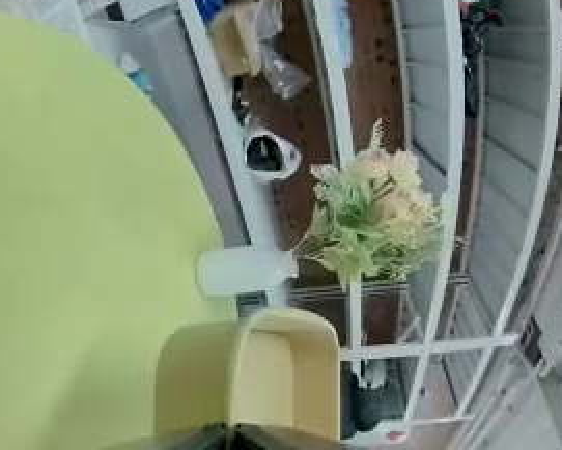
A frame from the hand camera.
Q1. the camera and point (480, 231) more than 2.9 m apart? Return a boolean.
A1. false

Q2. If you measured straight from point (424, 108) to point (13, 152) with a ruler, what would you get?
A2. 1.73 m

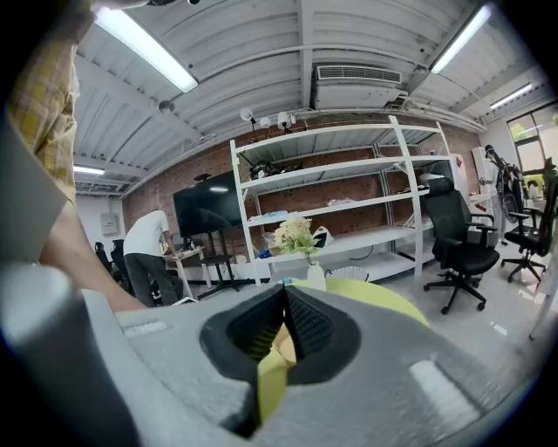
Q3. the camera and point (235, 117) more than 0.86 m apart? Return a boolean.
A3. true

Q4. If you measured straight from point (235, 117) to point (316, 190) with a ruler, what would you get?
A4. 2.05 m

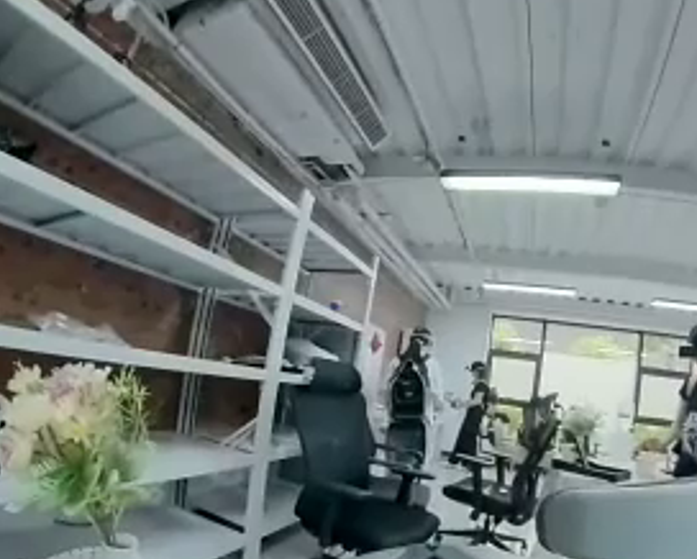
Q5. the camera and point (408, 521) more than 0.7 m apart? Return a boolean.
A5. true

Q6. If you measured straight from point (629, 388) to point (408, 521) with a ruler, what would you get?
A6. 4.13 m

